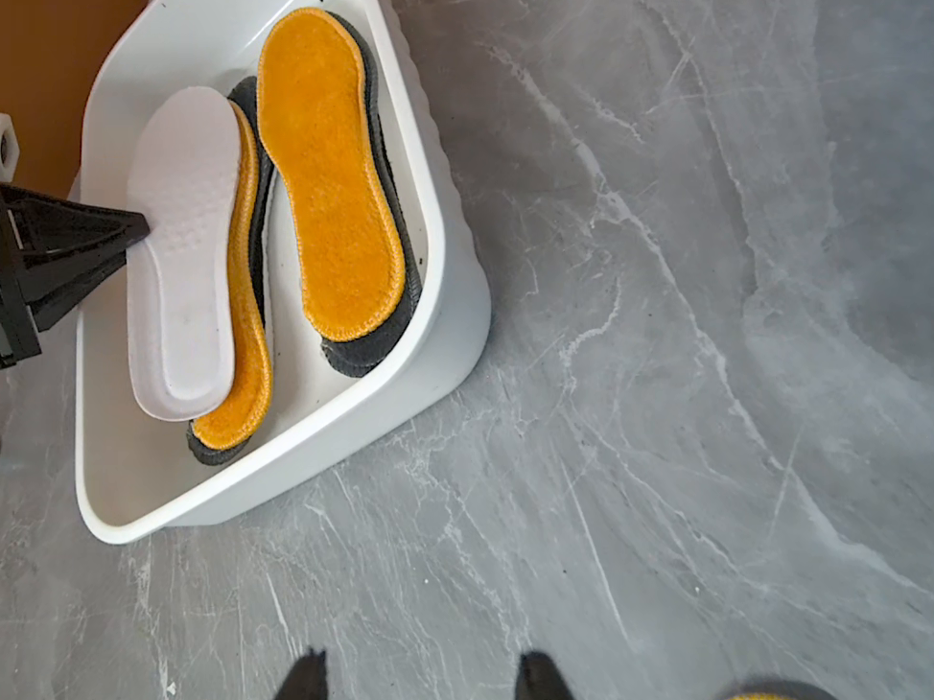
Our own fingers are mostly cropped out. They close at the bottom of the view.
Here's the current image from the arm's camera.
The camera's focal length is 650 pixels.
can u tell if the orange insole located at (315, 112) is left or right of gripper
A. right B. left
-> B.
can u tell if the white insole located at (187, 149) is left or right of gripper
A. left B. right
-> A.
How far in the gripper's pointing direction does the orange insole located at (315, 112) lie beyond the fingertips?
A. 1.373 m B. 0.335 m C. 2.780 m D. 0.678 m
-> B.
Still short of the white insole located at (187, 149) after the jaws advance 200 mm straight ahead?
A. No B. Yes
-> B.
